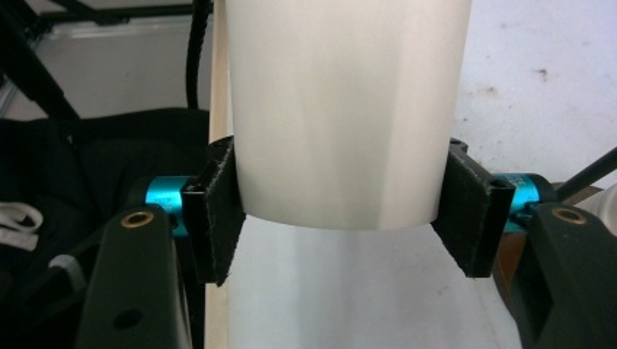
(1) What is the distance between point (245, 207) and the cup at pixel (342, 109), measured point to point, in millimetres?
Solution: 32 mm
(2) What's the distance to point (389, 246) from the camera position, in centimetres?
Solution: 19.2 cm
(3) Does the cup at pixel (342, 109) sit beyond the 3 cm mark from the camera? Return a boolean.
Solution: True
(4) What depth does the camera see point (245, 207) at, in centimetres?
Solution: 7.2 cm
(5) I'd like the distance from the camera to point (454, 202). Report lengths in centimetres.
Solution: 7.2 cm
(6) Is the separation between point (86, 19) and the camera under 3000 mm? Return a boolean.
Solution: True
